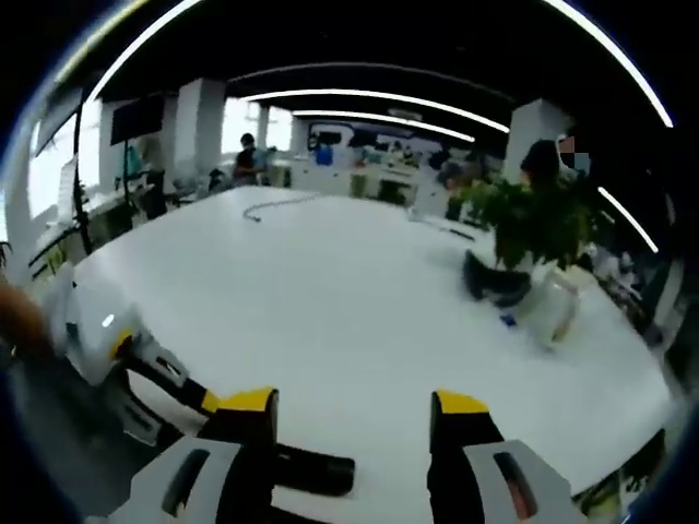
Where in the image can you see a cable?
(267, 204)

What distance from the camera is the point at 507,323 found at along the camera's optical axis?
0.39 meters

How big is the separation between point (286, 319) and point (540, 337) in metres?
0.48

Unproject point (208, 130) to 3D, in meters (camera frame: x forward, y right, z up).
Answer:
(2.493, -2.227, 2.332)

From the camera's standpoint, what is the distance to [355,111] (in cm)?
358.2

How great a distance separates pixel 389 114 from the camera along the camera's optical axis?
11.393ft

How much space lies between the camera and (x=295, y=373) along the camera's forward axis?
256mm

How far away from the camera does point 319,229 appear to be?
661 mm

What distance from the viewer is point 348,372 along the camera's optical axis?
0.881 feet

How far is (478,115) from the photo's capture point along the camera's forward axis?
283.9 centimetres

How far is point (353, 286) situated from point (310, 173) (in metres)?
2.48

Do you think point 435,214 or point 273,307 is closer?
point 273,307

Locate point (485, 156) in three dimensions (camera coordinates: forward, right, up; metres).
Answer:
(3.201, 2.399, 2.231)

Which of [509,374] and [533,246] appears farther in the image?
[533,246]

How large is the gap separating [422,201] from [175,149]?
333.1 cm

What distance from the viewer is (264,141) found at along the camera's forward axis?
3.96 meters

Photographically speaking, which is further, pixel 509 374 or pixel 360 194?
pixel 360 194

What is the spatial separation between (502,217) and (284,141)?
4.83m
